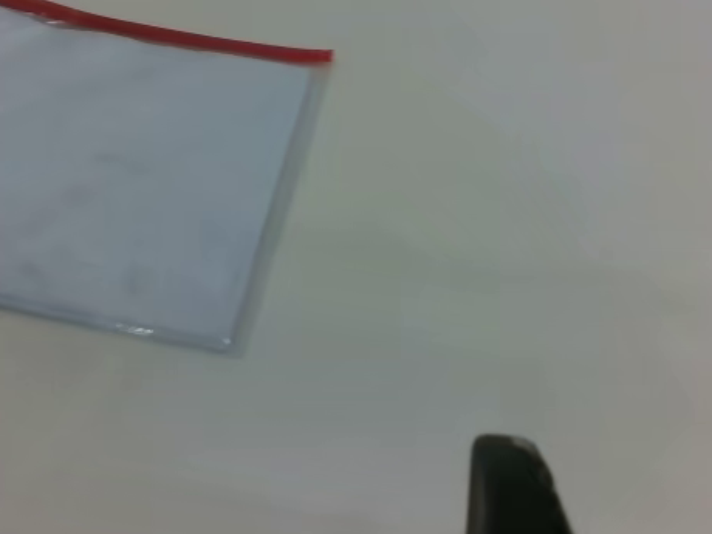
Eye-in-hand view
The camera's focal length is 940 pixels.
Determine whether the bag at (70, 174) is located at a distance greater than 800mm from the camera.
No.
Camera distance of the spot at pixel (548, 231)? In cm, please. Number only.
56.7
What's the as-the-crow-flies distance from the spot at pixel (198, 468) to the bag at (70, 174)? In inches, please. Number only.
8.0
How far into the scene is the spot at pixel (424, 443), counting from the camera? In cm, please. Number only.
50.4
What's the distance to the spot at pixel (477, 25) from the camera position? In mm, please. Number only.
645
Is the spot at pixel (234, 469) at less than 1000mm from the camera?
Yes.
